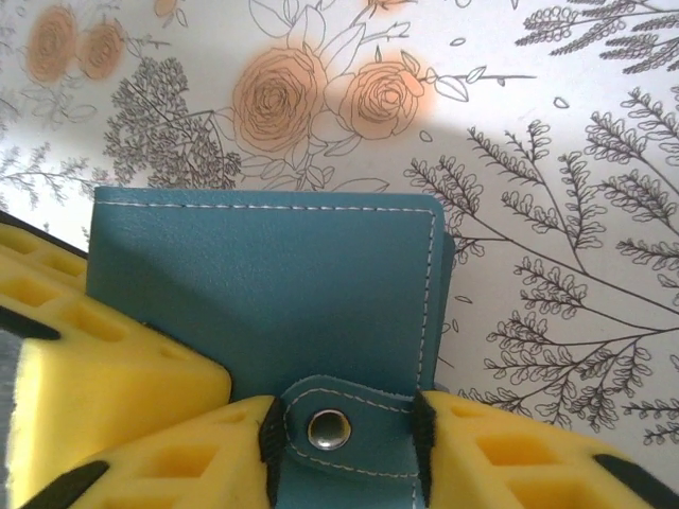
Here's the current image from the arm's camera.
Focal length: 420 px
<question>If I drew a straight line from the surface at <347, 388> to the surface at <599, 186>, how long would it be? Report lengths in millimetres.</question>
<answer>roughly 84 mm</answer>
<question>If I drew a straight line from the surface at <402, 128> to the surface at <232, 263>, how long would it be? Report lengths in millimetres.</question>
<answer>roughly 74 mm</answer>
<question>If I drew a straight line from the surface at <338, 317> to the surface at <357, 301>, how long would it be? Report lengths in millimetres.</question>
<answer>roughly 5 mm</answer>
